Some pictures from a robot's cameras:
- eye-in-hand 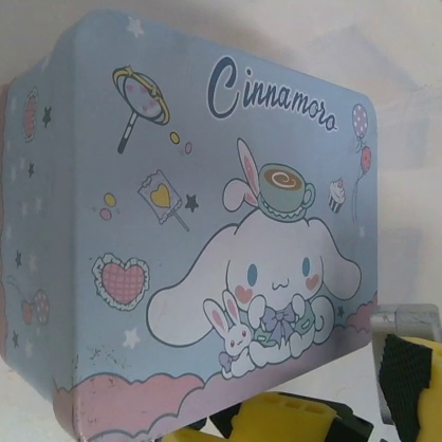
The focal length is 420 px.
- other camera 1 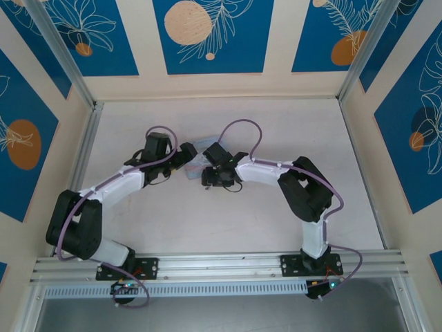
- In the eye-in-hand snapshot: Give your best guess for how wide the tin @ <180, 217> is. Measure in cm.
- 18 centimeters
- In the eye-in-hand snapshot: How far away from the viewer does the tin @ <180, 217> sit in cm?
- 13 centimeters
